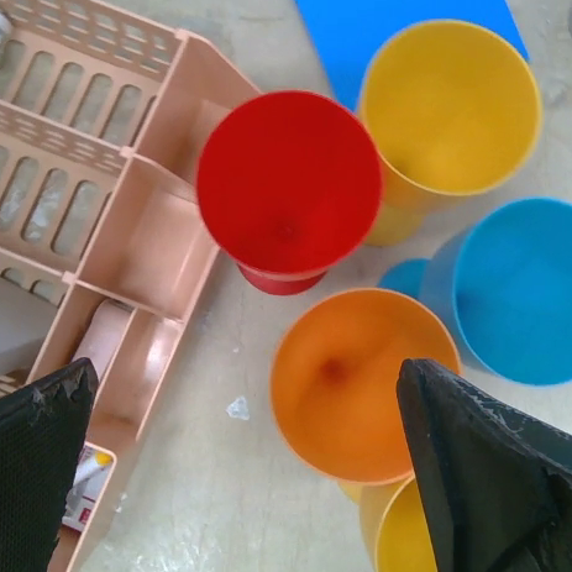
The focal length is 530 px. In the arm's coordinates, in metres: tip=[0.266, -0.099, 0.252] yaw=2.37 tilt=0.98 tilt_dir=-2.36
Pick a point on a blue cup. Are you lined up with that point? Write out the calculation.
Blue cup: at (523, 284)
Where the gripper would land, going straight down: (260, 362)
Offset right in the picture ≈ 0.148 m
Offset up in the picture ≈ 0.046 m
Picture right, in the arm's axes = (cos(yaw), sin(yaw)) = (cos(2.37), sin(2.37)) = (-0.717, 0.697)
Picture up, in the arm's axes = (-sin(yaw), cos(yaw)) = (-0.697, -0.717)
Move = offset right × picture right + offset up × picture up = 0.148 × (-0.717, 0.697) + 0.046 × (-0.697, -0.717) = (-0.138, 0.070) m
Target = tip + move = (0.266, -0.099) + (-0.138, 0.070) = (0.128, -0.029) m
Length of the move = √((-0.138)² + 0.070²) = 0.155 m
Lined up (within 0.02 m)? 0.155 ≥ 0.02, so no
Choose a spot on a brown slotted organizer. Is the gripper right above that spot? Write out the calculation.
Brown slotted organizer: at (40, 179)
Where the gripper would land, going straight down: (260, 362)
Offset right in the picture ≈ -0.164 m
Offset up in the picture ≈ 0.132 m
Picture right, in the arm's axes = (cos(yaw), sin(yaw)) = (cos(2.37), sin(2.37)) = (-0.717, 0.697)
Picture up, in the arm's axes = (-sin(yaw), cos(yaw)) = (-0.697, -0.717)
Move = offset right × picture right + offset up × picture up = -0.164 × (-0.717, 0.697) + 0.132 × (-0.697, -0.717) = (0.026, -0.209) m
Target = tip + move = (0.266, -0.099) + (0.026, -0.209) = (0.292, -0.308) m
Length of the move = √(0.026² + (-0.209)²) = 0.211 m
Lined up (within 0.02 m)? 0.211 ≥ 0.02, so no
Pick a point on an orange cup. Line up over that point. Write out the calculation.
Orange cup: at (367, 330)
Where the gripper would land, going straight down: (260, 362)
Offset right in the picture ≈ 0.057 m
Offset up in the picture ≈ 0.019 m
Picture right, in the arm's axes = (cos(yaw), sin(yaw)) = (cos(2.37), sin(2.37)) = (-0.717, 0.697)
Picture up, in the arm's axes = (-sin(yaw), cos(yaw)) = (-0.697, -0.717)
Move = offset right × picture right + offset up × picture up = 0.057 × (-0.717, 0.697) + 0.019 × (-0.697, -0.717) = (-0.054, 0.026) m
Target = tip + move = (0.266, -0.099) + (-0.054, 0.026) = (0.212, -0.073) m
Length of the move = √((-0.054)² + 0.026²) = 0.060 m
Lined up before moving (within 0.02 m)? 0.060 ≥ 0.02, so no
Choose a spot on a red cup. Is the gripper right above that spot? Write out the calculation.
Red cup: at (290, 173)
Where the gripper would land, going straight down: (260, 362)
Offset right in the picture ≈ 0.015 m
Offset up in the picture ≈ 0.102 m
Picture right, in the arm's axes = (cos(yaw), sin(yaw)) = (cos(2.37), sin(2.37)) = (-0.717, 0.697)
Picture up, in the arm's axes = (-sin(yaw), cos(yaw)) = (-0.697, -0.717)
Move = offset right × picture right + offset up × picture up = 0.015 × (-0.717, 0.697) + 0.102 × (-0.697, -0.717) = (-0.082, -0.063) m
Target = tip + move = (0.266, -0.099) + (-0.082, -0.063) = (0.184, -0.162) m
Length of the move = √((-0.082)² + (-0.063)²) = 0.103 m
Lined up (within 0.02 m)? 0.103 ≥ 0.02, so no
